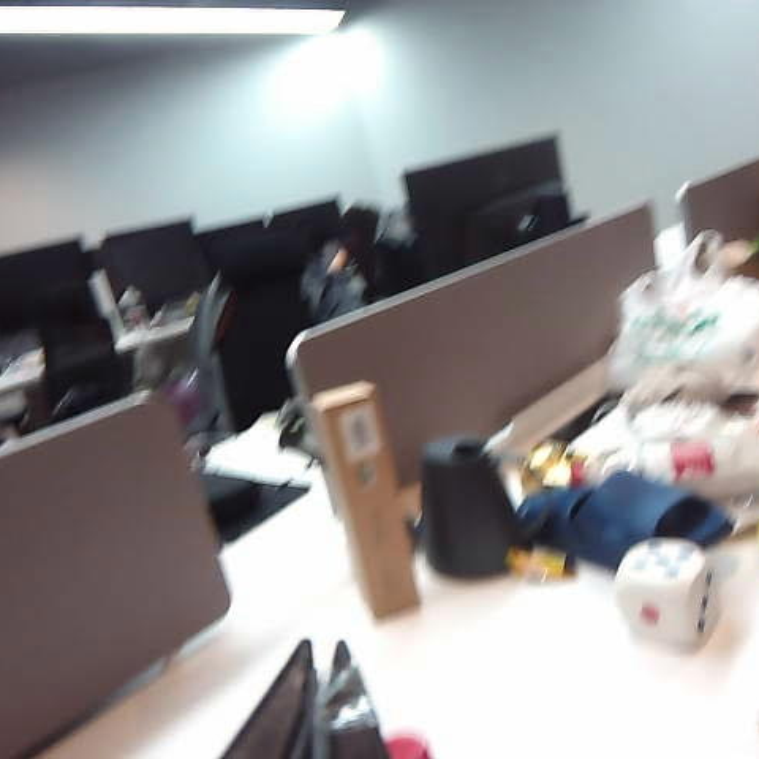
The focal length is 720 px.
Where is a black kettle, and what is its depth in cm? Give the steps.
Position in the image: (467, 506)
Edges: (475, 440), (475, 581)
Apparent size = 581 - 440 = 141 px
Actual size ≈ 18.5 cm
Distance from the camera = focal length × actual size / apparent size = 720 × 18.5 / 141 = 94.5 cm
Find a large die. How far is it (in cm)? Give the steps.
Position in the image: (664, 590)
Edges: (666, 538), (666, 647)
Apparent size = 647 - 538 = 109 px
Actual size ≈ 11.1 cm
Distance from the camera = focal length × actual size / apparent size = 720 × 11.1 / 109 = 73.3 cm
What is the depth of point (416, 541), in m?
1.043
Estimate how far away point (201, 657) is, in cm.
91.3
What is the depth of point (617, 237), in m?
1.590
